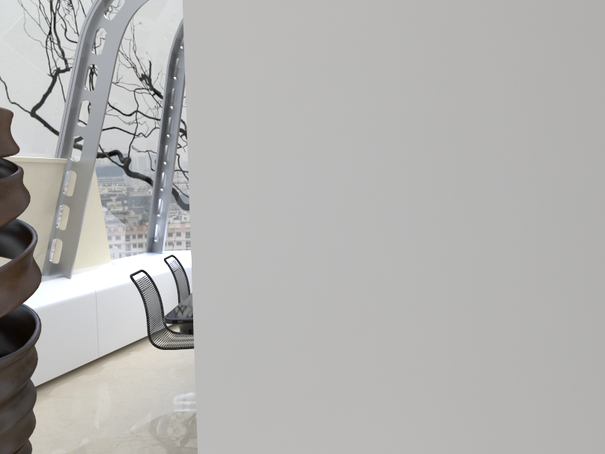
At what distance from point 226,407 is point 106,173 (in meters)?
6.23

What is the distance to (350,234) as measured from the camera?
0.27 meters

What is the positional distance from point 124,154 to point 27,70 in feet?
5.53

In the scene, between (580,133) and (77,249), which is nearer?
(580,133)

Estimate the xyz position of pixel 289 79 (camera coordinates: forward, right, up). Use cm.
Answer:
(27, -1, 6)

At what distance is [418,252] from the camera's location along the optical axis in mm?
263

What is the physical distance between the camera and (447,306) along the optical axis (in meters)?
0.26

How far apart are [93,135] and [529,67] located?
5.50m

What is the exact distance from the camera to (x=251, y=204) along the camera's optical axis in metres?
0.28

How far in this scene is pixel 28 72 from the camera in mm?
4843

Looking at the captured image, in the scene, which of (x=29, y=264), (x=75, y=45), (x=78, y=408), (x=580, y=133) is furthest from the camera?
(x=75, y=45)

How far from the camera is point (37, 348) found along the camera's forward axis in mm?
4793

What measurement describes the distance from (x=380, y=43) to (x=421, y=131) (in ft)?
0.12

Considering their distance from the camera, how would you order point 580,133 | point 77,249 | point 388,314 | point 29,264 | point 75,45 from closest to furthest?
point 580,133 < point 388,314 < point 29,264 < point 75,45 < point 77,249

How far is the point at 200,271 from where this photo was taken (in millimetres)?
286

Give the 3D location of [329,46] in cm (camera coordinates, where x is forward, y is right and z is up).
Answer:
(27, 1, 7)

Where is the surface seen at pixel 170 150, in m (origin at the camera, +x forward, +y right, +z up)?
(6.97, -1.39, 0.80)

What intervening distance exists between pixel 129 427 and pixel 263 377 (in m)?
4.11

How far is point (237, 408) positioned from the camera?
0.94ft

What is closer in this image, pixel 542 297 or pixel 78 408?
pixel 542 297

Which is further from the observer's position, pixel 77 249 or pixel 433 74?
pixel 77 249

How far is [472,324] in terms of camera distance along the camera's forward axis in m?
0.26

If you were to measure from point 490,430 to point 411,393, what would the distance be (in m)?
0.03
